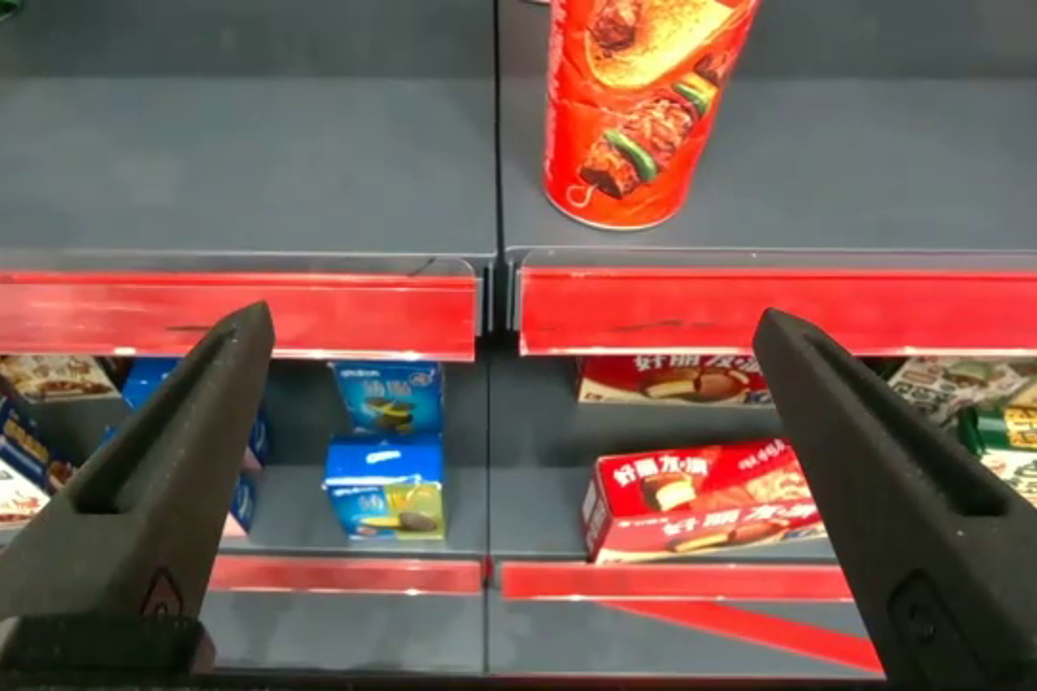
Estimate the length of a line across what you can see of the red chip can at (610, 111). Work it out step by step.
Real size ≈ 6.5 cm
Opposite edges: (546, 109), (715, 116)
Apparent size = √((715 − 546)² + (116 − 109)²) = 169 px
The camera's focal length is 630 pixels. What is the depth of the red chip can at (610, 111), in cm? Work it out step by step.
Depth = focal length × real size ÷ apparent size = 630 × 6.5 ÷ 169 = 24.2 cm
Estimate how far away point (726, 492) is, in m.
0.536
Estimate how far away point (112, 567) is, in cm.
6.8
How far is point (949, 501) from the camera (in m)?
0.081
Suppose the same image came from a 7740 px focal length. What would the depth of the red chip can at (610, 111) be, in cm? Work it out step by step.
Depth = focal length × real size ÷ apparent size = 7740 × 6.5 ÷ 169 = 297.7 cm
